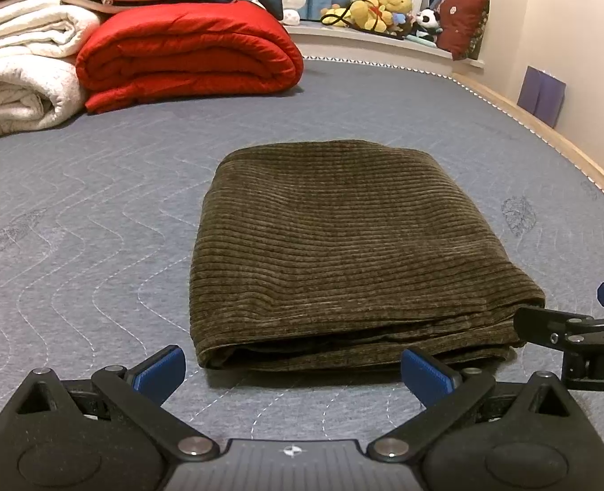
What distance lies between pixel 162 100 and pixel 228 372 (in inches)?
30.99

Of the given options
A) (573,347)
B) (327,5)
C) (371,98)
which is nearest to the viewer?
(573,347)

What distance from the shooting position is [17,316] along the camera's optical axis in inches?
10.34

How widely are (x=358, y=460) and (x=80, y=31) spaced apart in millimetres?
1009

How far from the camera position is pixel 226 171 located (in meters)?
0.345

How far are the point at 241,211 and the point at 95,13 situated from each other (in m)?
0.886

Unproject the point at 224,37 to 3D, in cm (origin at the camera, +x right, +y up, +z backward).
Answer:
(-17.7, 49.4, -66.7)

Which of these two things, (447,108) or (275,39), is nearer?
(275,39)

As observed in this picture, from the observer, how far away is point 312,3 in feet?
5.232

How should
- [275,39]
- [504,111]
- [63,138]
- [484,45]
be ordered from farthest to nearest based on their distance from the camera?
[484,45] → [504,111] → [275,39] → [63,138]

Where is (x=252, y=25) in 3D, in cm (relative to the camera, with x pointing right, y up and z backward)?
(-11.4, 53.4, -67.6)

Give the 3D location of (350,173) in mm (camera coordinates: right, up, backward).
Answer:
(54, 80, -365)

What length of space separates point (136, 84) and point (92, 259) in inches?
23.82

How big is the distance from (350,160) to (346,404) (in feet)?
0.853

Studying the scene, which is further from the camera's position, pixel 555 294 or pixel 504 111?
pixel 504 111

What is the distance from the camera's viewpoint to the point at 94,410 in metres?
0.077

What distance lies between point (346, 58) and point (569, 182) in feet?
3.393

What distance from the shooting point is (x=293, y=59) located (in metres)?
0.775

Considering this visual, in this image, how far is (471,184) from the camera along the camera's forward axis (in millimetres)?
548

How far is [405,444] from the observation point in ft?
0.194

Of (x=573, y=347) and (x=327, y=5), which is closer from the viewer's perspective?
(x=573, y=347)

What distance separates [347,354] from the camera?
23.0 centimetres

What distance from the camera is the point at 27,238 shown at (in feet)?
1.162
